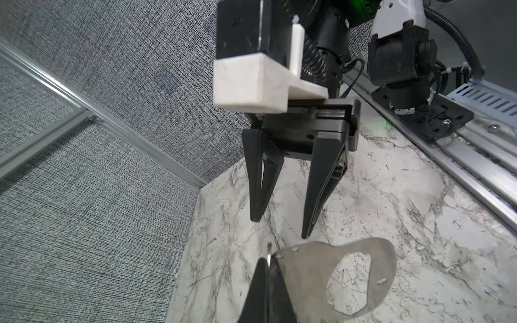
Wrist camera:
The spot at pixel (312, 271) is 0 millimeters above the table.
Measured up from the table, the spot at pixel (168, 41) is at 406 millimeters.
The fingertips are 243 millimeters off the table.
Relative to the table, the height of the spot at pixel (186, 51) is 358 millimeters.
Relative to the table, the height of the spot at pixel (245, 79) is 304 millimeters.
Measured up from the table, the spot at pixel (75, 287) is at 214 millimeters.
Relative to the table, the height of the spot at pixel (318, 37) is 264 millimeters.
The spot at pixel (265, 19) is 314 millimeters above the table.
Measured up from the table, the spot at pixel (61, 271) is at 256 millimeters.
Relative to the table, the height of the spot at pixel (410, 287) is 0 millimeters.
